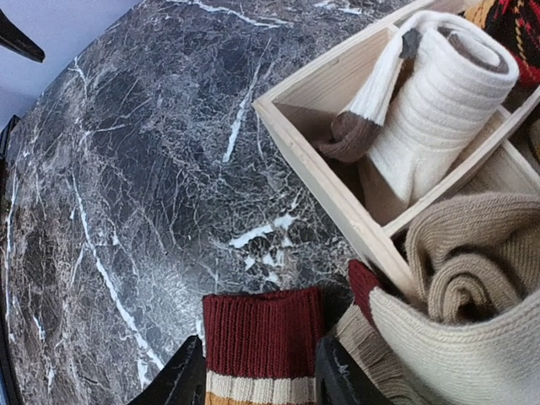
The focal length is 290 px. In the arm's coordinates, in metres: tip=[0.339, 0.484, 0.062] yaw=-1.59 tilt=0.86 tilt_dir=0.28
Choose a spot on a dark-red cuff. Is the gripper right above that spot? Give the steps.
Dark-red cuff: pixel (261, 335)
Spot straight below the gripper: (285, 340)
Gap right in the picture ≈ -0.012 m
Gap up in the picture ≈ 0.002 m
Picture right, in the arm's axes = (cos(yaw), sin(yaw)) = (cos(-1.59), sin(-1.59)) = (-0.019, -1.000)
Picture up, in the arm's axes = (-sin(yaw), cos(yaw)) = (1.000, -0.019)
Move = gap right × picture right + gap up × picture up = -0.012 × (-0.019, -1.000) + 0.002 × (1.000, -0.019) = (0.002, 0.012) m
Target = tip + move = (0.339, 0.484) + (0.002, 0.012) = (0.341, 0.496) m
Distance to move = √(0.002² + 0.012²) = 0.012 m
Lined up (within 0.02 m)? 0.012 < 0.02, so yes
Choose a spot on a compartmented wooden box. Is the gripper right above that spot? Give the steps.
Compartmented wooden box: pixel (302, 105)
Spot straight below the gripper: (285, 340)
Gap right in the picture ≈ 0.018 m
Gap up in the picture ≈ 0.102 m
Picture right, in the arm's axes = (cos(yaw), sin(yaw)) = (cos(-1.59), sin(-1.59)) = (-0.019, -1.000)
Picture up, in the arm's axes = (-sin(yaw), cos(yaw)) = (1.000, -0.019)
Move = gap right × picture right + gap up × picture up = 0.018 × (-0.019, -1.000) + 0.102 × (1.000, -0.019) = (0.102, -0.020) m
Target = tip + move = (0.339, 0.484) + (0.102, -0.020) = (0.441, 0.464) m
Distance to move = √(0.102² + (-0.020)²) = 0.104 m
Lined up (within 0.02 m)? 0.104 ≥ 0.02, so no
